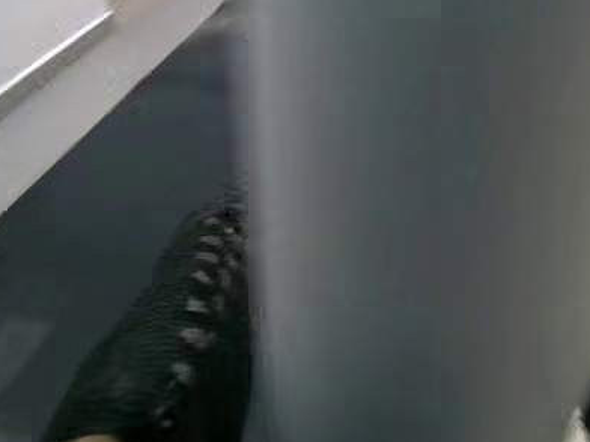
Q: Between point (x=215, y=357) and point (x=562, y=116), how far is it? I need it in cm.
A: 4.0 cm
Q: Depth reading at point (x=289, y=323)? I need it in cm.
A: 6.3 cm
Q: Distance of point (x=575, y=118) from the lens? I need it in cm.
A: 4.7 cm
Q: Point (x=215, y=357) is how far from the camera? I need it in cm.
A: 6.3 cm
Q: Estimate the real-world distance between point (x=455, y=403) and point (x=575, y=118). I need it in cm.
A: 3.0 cm
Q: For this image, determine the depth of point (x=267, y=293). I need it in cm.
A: 6.5 cm
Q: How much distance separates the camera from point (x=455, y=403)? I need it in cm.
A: 6.0 cm
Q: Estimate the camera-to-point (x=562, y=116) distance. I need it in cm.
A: 4.6 cm
